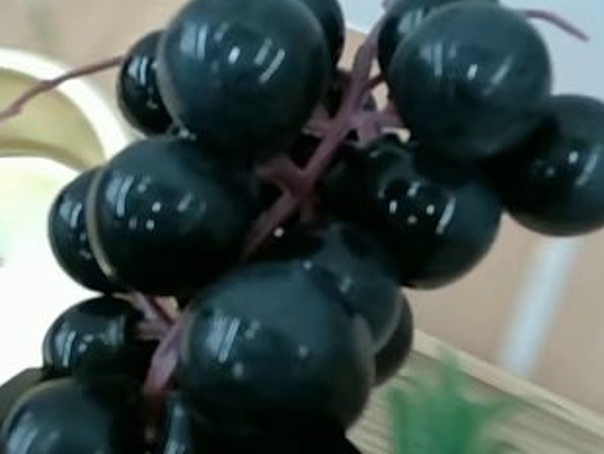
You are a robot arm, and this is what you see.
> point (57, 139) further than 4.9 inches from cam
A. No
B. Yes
B. Yes
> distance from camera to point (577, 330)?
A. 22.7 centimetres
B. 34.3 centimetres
B. 34.3 centimetres
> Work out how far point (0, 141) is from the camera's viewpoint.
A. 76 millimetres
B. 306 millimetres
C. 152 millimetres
B. 306 millimetres
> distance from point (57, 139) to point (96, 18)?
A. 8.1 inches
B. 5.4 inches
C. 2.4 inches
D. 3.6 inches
B. 5.4 inches
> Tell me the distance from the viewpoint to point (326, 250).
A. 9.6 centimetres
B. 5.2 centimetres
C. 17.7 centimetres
A. 9.6 centimetres
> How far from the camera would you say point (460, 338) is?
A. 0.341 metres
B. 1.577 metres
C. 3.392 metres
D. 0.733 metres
A. 0.341 metres
